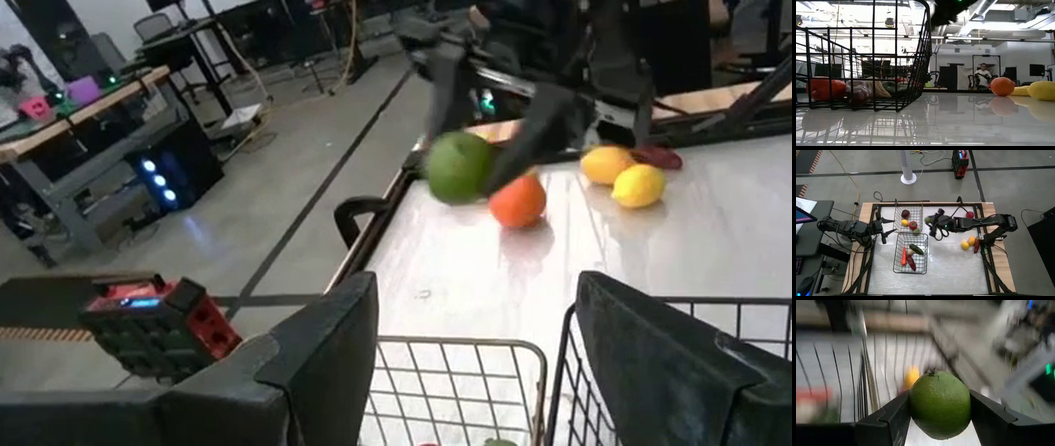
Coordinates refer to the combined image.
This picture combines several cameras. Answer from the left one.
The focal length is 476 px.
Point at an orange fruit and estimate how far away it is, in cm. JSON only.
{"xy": [516, 201], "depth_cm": 62.1}
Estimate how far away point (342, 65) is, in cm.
515.6
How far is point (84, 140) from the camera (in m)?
3.211
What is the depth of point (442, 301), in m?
0.588
